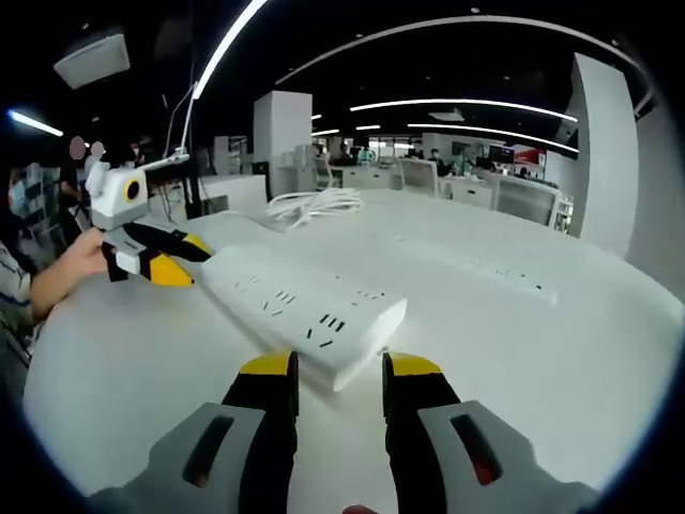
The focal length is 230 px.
How far is the coil @ column 316, row 201 from me, looking through this camera? [cm] Answer: 48.2
Give me the range from the camera to the spot at column 329, row 405. [cm] Answer: 11.8
Say which is nearer to the lens: the spot at column 340, row 201 or the spot at column 385, row 281. Answer: spot at column 385, row 281
i need the depth for the spot at column 355, row 413
[cm] Answer: 11.3
From the camera's point of view, is the spot at column 410, row 135 more than 1000 cm away? Return a boolean. Answer: False
Could you estimate how far the spot at column 420, row 169 is from the camera? [cm] Answer: 207.6
